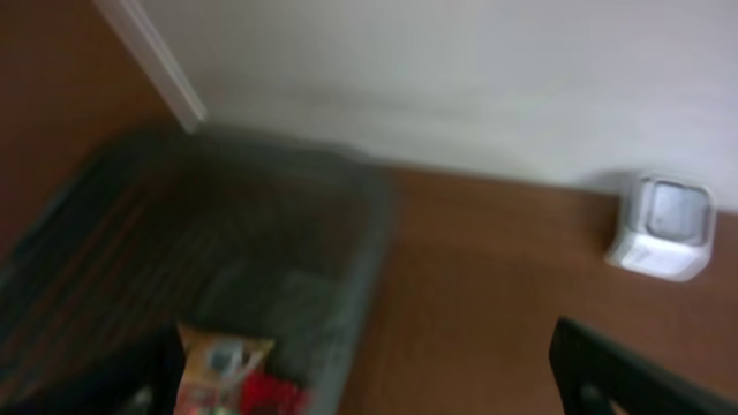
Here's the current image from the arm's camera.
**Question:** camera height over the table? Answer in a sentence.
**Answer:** It's 53.7 cm up.

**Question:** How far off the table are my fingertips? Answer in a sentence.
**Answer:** The drop is 44.0 cm.

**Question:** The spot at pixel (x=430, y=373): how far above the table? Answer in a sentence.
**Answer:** Its height is 0.0 cm.

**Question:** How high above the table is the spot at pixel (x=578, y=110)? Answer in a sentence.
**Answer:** Its height is 17.3 cm.

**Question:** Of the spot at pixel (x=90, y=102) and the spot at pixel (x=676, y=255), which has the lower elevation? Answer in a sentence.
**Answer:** The spot at pixel (x=676, y=255) is lower.

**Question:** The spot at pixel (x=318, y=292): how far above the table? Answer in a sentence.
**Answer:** Its height is 2.6 cm.

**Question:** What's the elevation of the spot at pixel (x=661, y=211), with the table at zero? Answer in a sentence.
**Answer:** Its height is 7.9 cm.

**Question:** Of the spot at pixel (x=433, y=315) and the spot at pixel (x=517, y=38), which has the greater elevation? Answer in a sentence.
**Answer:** It's the spot at pixel (x=517, y=38).

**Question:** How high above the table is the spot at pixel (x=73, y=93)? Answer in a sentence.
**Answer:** Its height is 24.6 cm.

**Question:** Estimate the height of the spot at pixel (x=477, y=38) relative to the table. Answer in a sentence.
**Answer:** It's 26.8 cm up.

